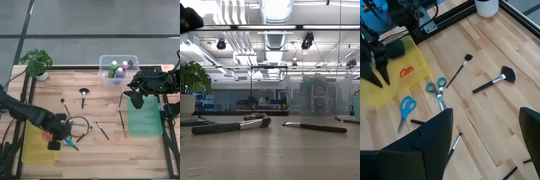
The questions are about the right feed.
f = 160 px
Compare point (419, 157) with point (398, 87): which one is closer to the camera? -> point (419, 157)
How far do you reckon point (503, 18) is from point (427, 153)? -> 69.5 cm
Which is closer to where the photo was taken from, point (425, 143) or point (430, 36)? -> point (425, 143)
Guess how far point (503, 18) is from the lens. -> 63.8 cm
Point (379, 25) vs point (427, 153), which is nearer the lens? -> point (427, 153)
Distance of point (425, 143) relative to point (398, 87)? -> 55.1 cm
